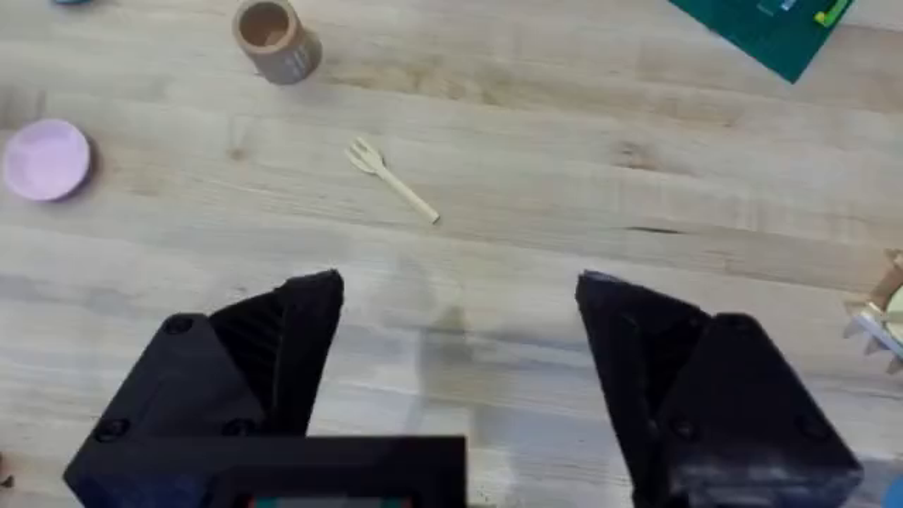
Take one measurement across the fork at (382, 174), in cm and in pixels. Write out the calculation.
Physical size ≈ 11.1 cm
Edge pixels: (350, 142), (431, 223)
Size in the image = √((431 − 350)² + (223 − 142)²) = 115 px
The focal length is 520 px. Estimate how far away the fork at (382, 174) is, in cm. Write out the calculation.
Depth = focal length × physical size ÷ size in the image = 520 × 11.1 ÷ 115 = 50.2 cm
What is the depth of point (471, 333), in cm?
47.3
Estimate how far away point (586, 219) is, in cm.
49.2
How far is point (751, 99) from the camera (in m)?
0.511
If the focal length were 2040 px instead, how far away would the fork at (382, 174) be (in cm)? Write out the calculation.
Depth = focal length × physical size ÷ size in the image = 2040 × 11.1 ÷ 115 = 196.9 cm
